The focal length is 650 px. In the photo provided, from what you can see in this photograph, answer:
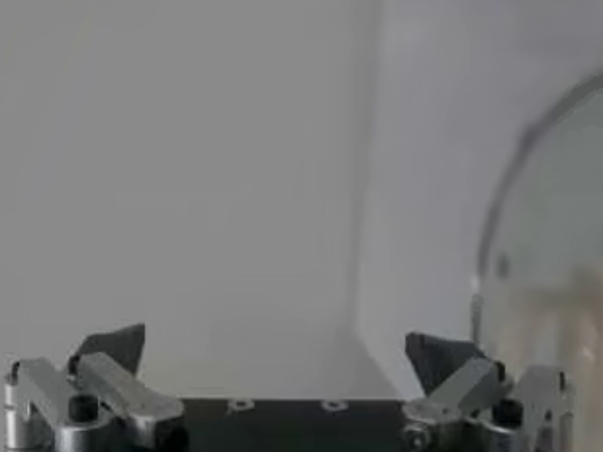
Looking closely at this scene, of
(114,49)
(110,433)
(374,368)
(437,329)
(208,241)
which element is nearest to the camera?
(110,433)

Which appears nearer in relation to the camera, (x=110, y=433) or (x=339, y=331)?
(x=110, y=433)

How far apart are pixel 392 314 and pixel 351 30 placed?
10.90 inches

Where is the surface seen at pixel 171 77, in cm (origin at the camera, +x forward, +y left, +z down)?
(60.6, 12.6, -14.3)

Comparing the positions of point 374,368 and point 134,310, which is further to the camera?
point 374,368

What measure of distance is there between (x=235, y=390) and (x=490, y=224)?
15.56 inches

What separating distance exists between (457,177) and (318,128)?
0.202 m

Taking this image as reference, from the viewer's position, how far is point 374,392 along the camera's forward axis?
0.760m

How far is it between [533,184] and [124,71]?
0.387 metres

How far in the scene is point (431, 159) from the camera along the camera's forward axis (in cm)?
53.0

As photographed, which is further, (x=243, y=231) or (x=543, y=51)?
(x=243, y=231)

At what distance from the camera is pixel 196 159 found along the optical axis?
636 millimetres

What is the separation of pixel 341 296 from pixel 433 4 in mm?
329

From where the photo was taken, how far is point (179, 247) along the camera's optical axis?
0.660m

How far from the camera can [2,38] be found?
1.829 feet

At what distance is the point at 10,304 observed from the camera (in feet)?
2.091

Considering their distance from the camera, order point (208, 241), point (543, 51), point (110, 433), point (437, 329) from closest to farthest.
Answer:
1. point (110, 433)
2. point (543, 51)
3. point (437, 329)
4. point (208, 241)

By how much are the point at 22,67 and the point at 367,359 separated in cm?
47.9

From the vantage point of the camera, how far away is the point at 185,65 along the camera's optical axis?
1.986 ft

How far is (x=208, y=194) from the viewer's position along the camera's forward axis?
25.59 inches

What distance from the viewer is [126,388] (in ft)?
0.541

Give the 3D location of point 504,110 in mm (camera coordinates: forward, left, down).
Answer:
(427, -130, -75)

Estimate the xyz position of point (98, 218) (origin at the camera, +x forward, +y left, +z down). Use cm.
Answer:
(63.2, 20.4, -0.8)
